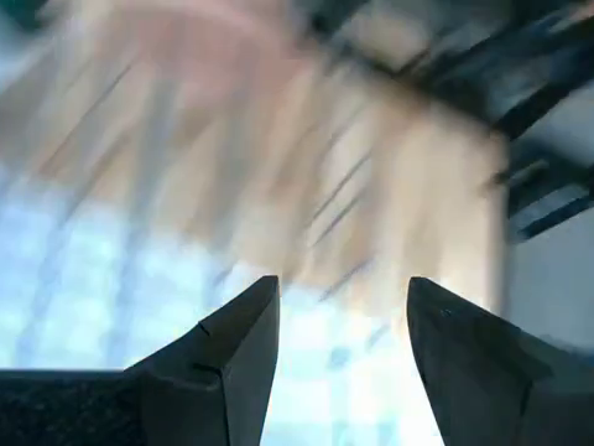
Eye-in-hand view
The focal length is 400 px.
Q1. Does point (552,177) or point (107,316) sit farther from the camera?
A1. point (552,177)

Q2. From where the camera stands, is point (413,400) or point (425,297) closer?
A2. point (425,297)

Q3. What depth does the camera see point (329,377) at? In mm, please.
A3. 433

